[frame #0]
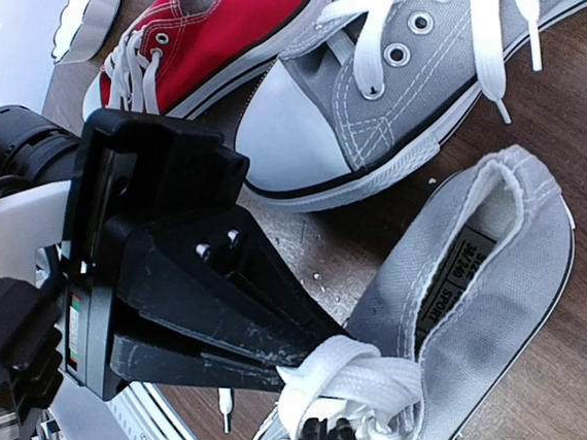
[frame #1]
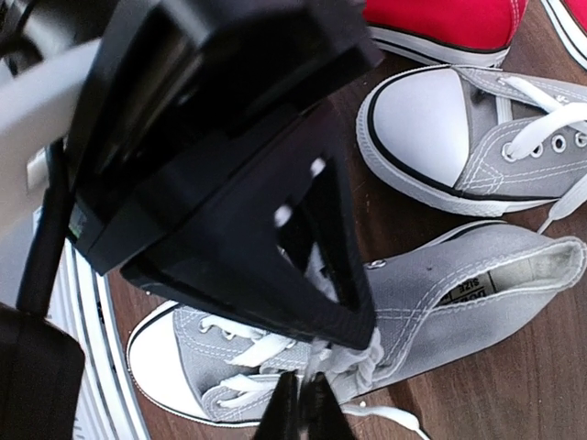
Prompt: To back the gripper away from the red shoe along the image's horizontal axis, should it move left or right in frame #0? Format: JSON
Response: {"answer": "right"}

